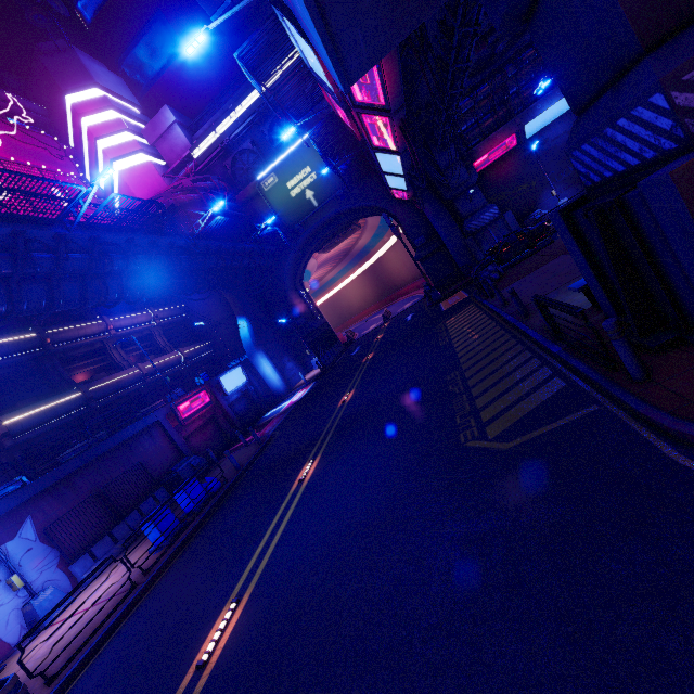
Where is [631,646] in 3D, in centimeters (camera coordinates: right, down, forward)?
(236, 249, 288)

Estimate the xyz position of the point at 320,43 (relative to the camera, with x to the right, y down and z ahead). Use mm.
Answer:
(-473, -5391, 6172)

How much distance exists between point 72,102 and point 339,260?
129ft

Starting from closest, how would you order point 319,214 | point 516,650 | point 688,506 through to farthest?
point 516,650, point 688,506, point 319,214

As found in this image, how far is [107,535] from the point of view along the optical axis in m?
15.3

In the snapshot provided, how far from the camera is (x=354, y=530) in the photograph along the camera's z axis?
22.0 ft

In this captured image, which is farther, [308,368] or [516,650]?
[308,368]

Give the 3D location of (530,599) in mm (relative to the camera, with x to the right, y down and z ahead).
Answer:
(1951, 2676, 3684)

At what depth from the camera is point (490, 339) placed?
12.0 m

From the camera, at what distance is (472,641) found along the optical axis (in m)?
3.65

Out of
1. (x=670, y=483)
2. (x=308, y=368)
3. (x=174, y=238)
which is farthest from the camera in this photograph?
(x=308, y=368)

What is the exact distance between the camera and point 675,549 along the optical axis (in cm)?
332

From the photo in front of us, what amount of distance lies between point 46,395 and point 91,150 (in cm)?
2682

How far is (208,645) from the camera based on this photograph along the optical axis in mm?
6105

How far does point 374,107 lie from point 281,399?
23595mm

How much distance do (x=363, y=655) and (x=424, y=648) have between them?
86 centimetres

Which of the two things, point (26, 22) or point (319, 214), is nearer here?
point (319, 214)

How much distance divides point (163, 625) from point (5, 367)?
22.1 m

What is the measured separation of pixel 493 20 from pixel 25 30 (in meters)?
60.6

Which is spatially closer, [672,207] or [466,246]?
[672,207]

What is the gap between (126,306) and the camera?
3184 centimetres

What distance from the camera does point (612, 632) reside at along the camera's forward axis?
304cm

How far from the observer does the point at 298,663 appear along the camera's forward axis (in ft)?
15.5
